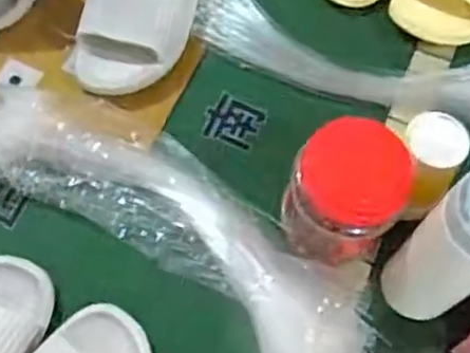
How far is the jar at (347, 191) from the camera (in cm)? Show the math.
Endpoints: (347, 116), (347, 264)
Real size ≈ 12.7 cm
Apparent size = 264 - 116 = 148 px
Focal length ≈ 700 px
Distance = focal length · real size / apparent size = 700 · 12.7 / 148 = 60.1 cm
